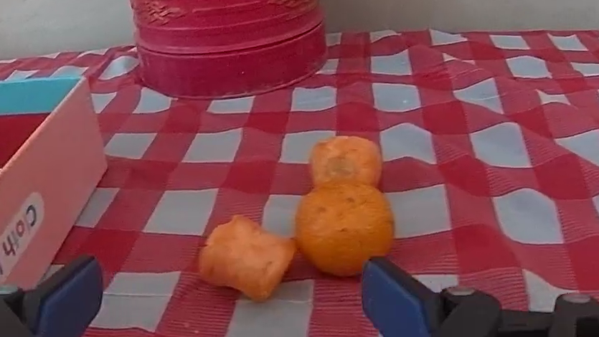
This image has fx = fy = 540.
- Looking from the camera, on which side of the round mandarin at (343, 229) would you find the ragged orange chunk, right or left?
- Left.
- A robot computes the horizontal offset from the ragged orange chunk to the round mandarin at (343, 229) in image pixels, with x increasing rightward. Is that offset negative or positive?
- Positive.
